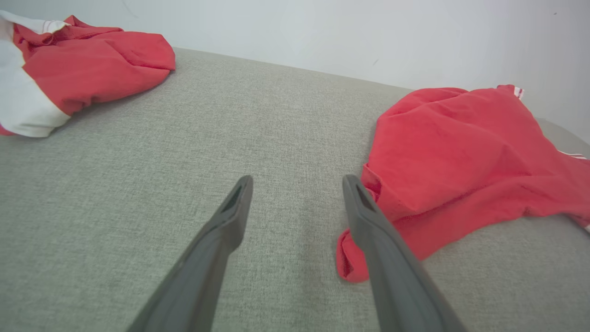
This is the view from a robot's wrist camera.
Depth order question: does point [455, 265] come after point [495, 164] going away from the camera?
no

Going by depth from the camera, is point [200, 19] the nearer one relative to point [126, 138]?
no

Along the viewing direction, how far away is point [319, 41]? (Unit: cm)
53.8

Would you say point [227, 170] or point [340, 48] is farther from the camera?
point [340, 48]

What is the true 3D distance from point [319, 41] to point [200, 19]? (Unit: cm)
28.3

how far point [495, 164] from point [455, 265]
(Unit: cm)
12.2

Length of the straight line joining point [340, 48] and point [227, 170]? (Unit: cm)
50.7

